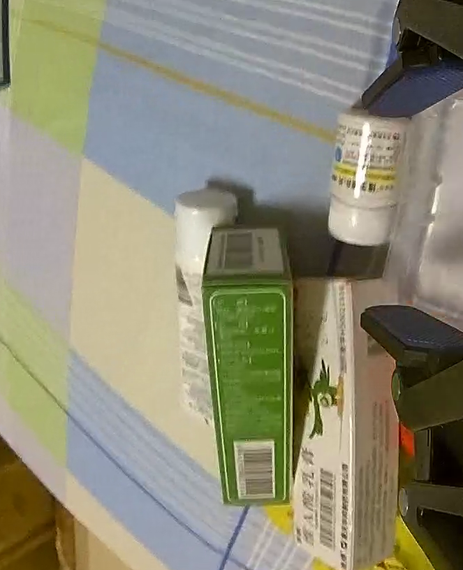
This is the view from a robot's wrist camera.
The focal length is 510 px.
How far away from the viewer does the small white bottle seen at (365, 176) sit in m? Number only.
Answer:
0.177
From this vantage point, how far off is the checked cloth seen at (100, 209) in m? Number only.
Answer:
0.313
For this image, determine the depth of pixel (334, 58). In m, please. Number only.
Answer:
0.192
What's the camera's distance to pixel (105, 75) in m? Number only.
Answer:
0.279
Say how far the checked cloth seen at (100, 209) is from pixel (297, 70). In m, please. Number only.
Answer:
0.159
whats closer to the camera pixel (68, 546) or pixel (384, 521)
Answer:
pixel (384, 521)
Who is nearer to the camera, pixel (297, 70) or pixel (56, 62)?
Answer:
pixel (297, 70)
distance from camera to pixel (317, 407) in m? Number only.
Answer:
0.205
